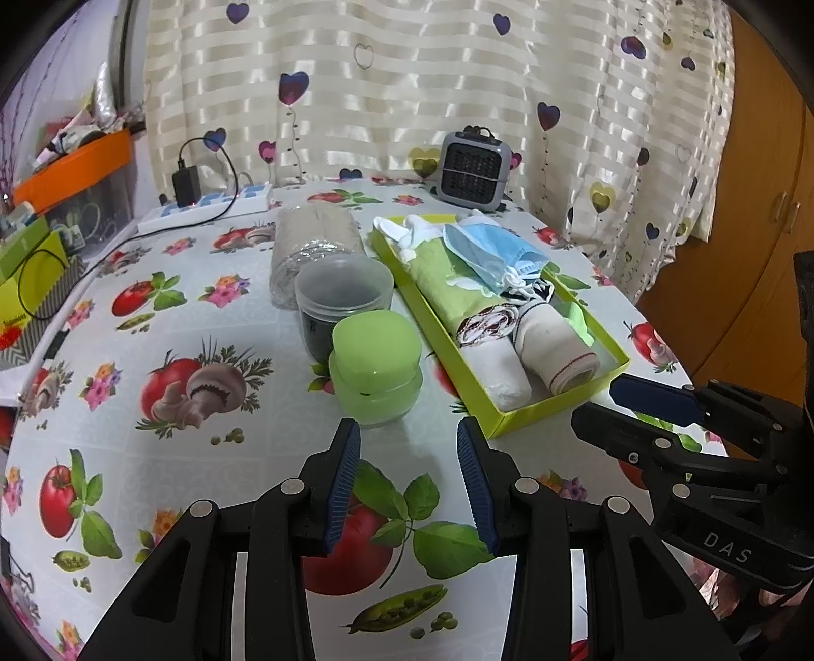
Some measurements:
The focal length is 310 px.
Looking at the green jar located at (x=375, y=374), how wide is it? Approximately 5.5 cm.
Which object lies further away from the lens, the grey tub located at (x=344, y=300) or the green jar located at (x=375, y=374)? The grey tub is deeper.
